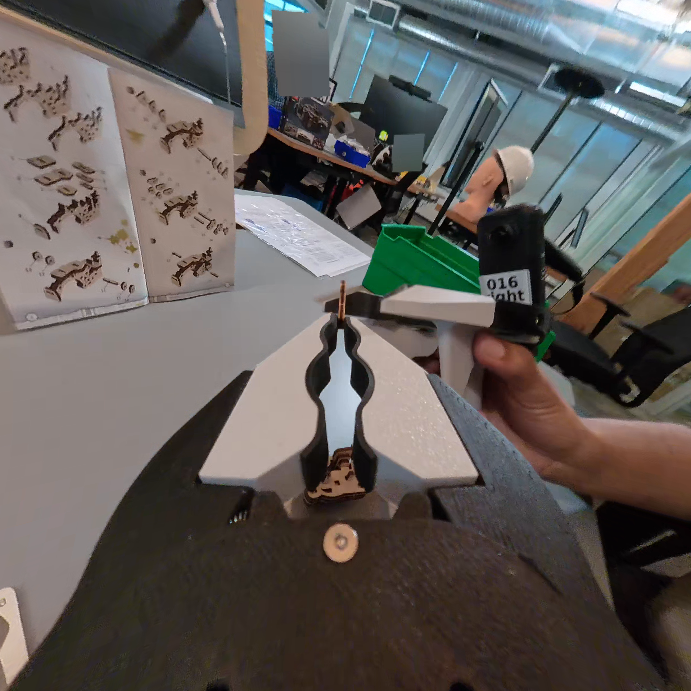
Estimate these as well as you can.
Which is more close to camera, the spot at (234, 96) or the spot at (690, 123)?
the spot at (234, 96)

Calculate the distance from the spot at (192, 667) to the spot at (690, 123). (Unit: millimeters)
6435 mm

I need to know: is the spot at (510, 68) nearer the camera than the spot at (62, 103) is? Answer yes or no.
no

